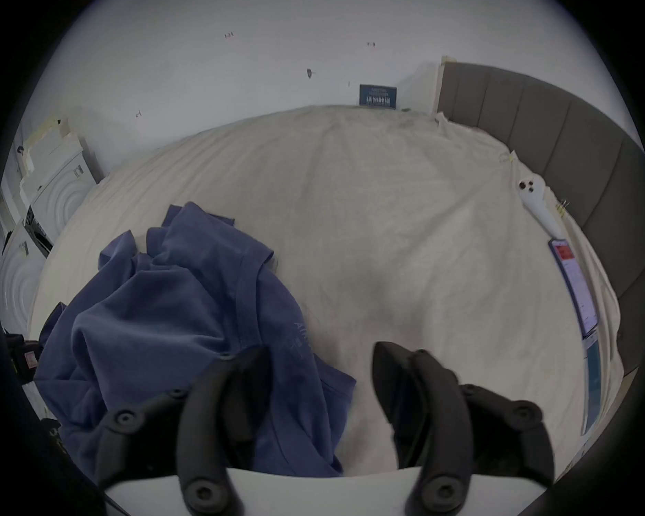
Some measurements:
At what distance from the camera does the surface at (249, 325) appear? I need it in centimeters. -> 14.1 centimeters
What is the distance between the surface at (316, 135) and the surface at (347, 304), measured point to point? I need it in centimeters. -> 38.4 centimeters
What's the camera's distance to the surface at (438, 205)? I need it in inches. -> 8.0 inches
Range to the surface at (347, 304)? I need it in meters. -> 0.145 meters
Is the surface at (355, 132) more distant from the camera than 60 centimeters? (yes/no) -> no
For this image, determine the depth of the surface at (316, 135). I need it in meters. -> 0.375 meters
